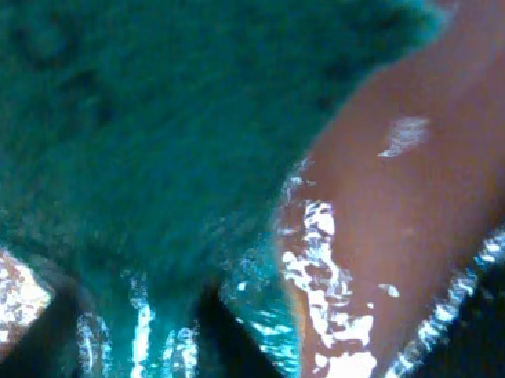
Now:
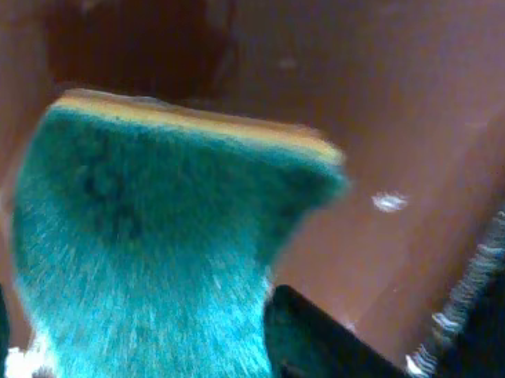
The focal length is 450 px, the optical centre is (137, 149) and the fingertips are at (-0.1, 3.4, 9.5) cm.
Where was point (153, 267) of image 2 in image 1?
[140, 172]
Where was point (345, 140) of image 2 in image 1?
out of view
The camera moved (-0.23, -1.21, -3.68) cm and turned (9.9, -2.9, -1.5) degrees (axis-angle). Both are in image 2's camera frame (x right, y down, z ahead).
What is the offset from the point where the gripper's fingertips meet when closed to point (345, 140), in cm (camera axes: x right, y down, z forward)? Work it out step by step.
Same point in image 1: out of view, so can't triangulate
Depth by eye ≈ 11.2 cm
Right of the camera = (x - centre x) × depth / focal length = (345 - 137) × 11.2 / 450 = 5.2 cm
Down from the camera = (y - centre y) × depth / focal length = (140 - 149) × 11.2 / 450 = -0.2 cm
From the fingertips = (right, down, depth) - fingertips = (5.2, -0.2, 11.2) - (-0.1, 3.4, 9.5) = (5.3, -3.6, 1.7) cm
Between the fingers? no
